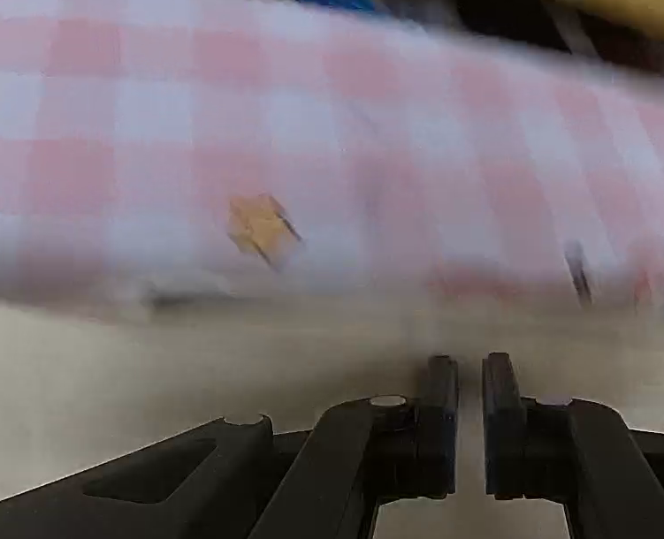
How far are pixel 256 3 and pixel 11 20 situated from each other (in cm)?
9.6

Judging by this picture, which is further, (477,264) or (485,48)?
(485,48)

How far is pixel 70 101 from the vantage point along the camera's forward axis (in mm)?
198

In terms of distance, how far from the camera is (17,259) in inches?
6.68

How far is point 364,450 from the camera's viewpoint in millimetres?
89

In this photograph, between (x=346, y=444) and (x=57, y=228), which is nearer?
(x=346, y=444)

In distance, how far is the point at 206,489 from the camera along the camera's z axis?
8.0cm

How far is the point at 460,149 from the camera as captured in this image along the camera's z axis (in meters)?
0.238

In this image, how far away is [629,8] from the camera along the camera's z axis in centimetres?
28.9

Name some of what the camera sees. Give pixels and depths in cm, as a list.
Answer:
- tablecloth (116, 132): 19.8 cm

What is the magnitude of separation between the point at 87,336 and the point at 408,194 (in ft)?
0.384

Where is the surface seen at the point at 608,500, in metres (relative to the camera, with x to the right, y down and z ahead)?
(0.031, 0.028, 0.070)

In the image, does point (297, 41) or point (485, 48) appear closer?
point (297, 41)

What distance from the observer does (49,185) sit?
183mm

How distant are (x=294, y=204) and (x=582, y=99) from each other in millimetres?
155

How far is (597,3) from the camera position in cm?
28.8

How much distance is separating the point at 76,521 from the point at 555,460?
71 mm

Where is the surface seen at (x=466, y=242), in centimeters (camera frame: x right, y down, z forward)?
(4.5, -0.9, 21.8)
